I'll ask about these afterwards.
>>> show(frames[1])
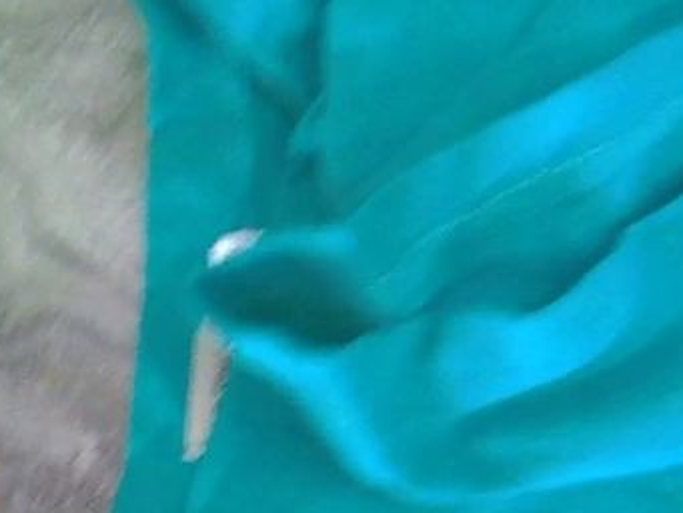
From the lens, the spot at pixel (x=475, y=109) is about 0.15 meters away.
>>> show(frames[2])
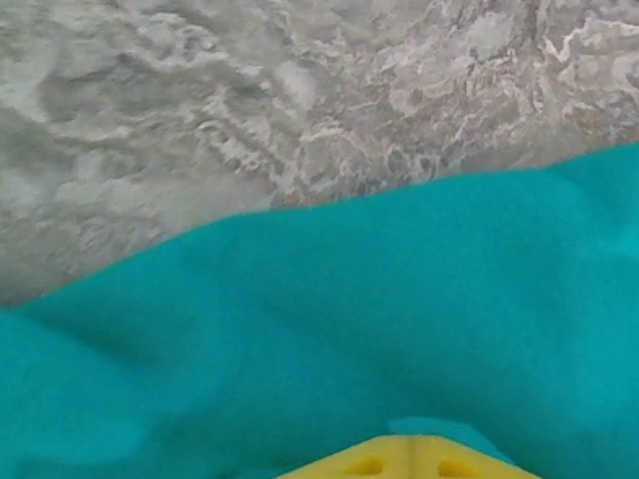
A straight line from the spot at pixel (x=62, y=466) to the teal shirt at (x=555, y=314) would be 0.09 meters long.
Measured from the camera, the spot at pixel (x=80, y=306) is 0.13 meters away.
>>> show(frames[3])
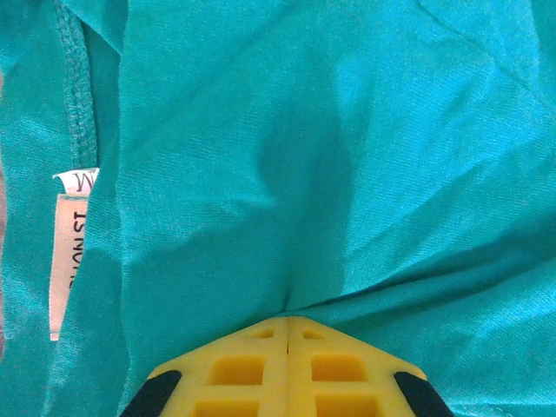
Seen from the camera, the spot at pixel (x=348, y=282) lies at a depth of 0.09 meters.
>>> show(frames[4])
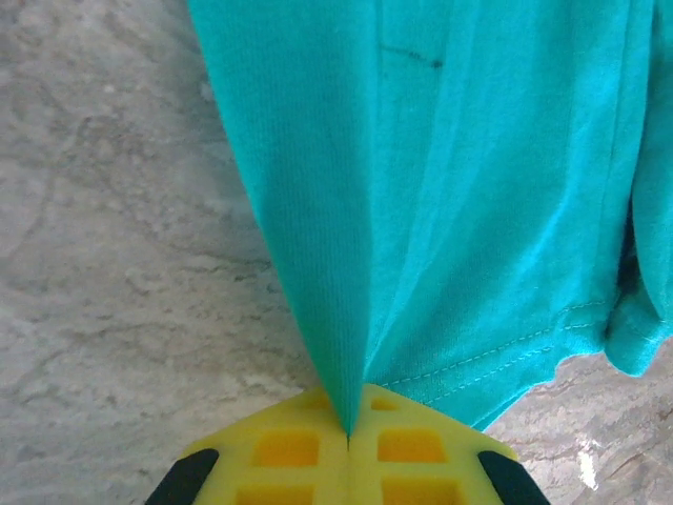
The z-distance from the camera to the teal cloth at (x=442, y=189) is 0.10 meters.
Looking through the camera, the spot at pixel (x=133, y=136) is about 0.07 meters away.
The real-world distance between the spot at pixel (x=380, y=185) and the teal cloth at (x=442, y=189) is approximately 0.02 meters.
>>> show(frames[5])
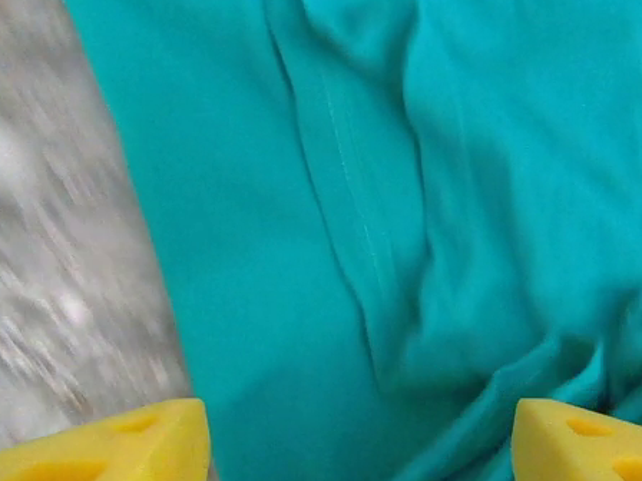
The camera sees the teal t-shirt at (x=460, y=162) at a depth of 0.19 meters.
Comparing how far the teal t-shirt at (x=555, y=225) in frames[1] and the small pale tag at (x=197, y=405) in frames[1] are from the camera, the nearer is the teal t-shirt.
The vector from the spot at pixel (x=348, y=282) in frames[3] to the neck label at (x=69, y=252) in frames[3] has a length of 0.07 meters.
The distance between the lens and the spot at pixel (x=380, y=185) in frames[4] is 0.09 meters.
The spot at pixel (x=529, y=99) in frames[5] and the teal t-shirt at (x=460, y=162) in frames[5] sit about 0.04 meters from each other.
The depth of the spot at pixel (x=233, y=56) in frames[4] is 0.07 meters.
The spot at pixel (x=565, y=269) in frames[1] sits 0.14 meters from the camera.
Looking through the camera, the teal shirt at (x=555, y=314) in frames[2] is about 0.11 meters away.
